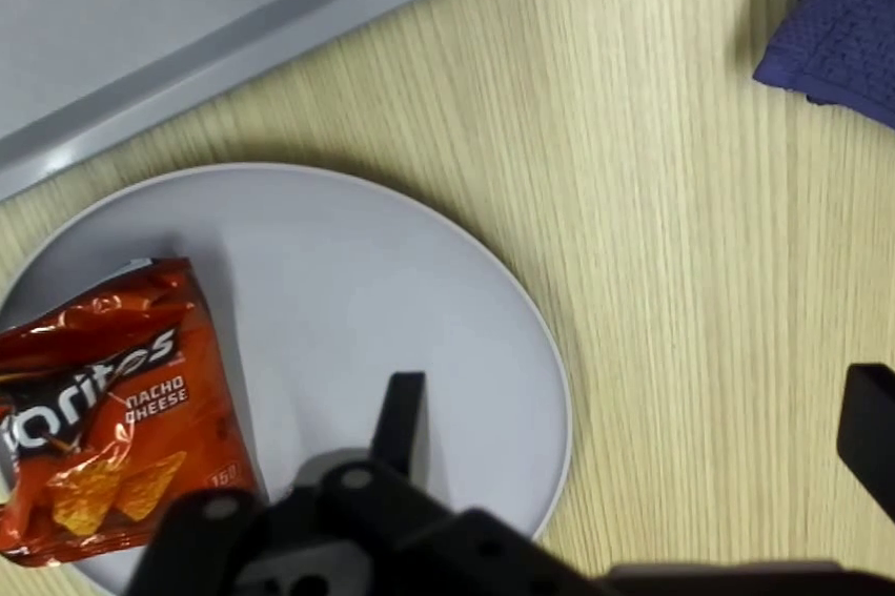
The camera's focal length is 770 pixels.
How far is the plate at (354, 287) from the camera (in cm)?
34.0
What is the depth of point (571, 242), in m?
0.34
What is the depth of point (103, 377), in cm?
29.0
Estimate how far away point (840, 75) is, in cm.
28.5
